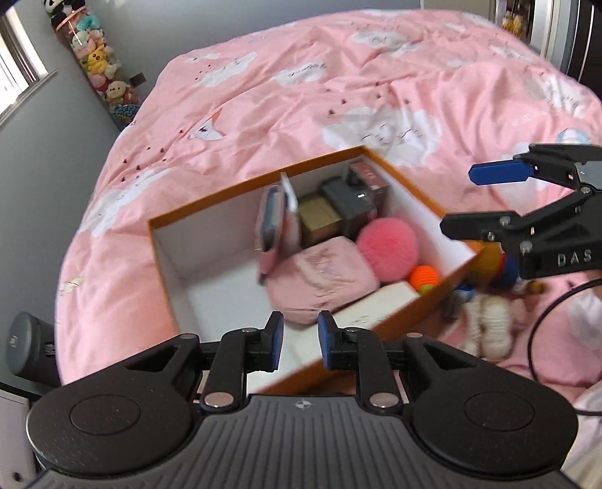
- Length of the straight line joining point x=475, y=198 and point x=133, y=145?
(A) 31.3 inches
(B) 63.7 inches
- (A)
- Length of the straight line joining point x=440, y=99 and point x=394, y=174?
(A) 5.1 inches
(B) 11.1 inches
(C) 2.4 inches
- (B)
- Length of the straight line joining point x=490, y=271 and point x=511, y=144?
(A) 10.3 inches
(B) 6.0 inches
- (A)
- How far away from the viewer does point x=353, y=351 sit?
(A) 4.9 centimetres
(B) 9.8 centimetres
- (B)
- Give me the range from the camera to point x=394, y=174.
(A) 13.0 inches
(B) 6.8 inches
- (A)
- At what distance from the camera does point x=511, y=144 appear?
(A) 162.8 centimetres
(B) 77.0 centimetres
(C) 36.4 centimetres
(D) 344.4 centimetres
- (C)
